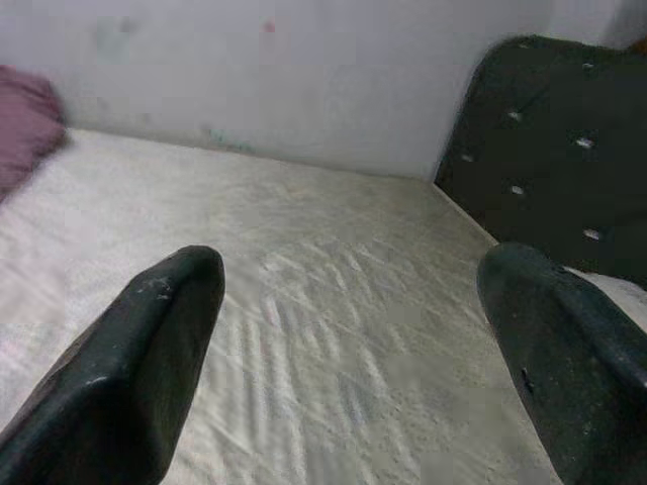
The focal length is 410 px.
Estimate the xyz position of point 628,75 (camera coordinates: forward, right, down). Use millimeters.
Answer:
(896, 666, -363)

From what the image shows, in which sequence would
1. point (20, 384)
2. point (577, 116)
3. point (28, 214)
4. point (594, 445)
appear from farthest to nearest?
point (577, 116), point (28, 214), point (20, 384), point (594, 445)

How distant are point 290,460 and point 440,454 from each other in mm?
208

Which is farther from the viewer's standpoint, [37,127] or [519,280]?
[37,127]

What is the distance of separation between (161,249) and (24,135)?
1.677 feet

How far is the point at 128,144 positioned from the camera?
1.20 meters

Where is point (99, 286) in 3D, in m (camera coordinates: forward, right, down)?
(0.677, -0.372, 0.075)

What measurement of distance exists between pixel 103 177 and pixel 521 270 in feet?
3.57

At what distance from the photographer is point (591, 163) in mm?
956

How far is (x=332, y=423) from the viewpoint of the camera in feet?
1.82

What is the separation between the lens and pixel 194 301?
0.271ft

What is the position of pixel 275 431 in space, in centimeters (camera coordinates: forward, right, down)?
(52.6, -6.3, 24.6)

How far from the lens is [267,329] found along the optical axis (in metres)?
0.68

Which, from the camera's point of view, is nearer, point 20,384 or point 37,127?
point 20,384

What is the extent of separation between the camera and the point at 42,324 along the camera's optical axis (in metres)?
0.59

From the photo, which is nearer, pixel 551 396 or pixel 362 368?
pixel 551 396

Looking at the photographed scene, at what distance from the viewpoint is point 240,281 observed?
0.78 meters

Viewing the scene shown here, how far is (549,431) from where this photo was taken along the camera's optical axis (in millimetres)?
75

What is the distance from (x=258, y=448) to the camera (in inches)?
19.77

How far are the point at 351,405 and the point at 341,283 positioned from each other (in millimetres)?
297

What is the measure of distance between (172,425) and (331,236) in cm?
93.4

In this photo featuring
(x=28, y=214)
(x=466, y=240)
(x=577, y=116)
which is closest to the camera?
(x=28, y=214)

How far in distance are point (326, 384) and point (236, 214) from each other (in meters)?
0.52
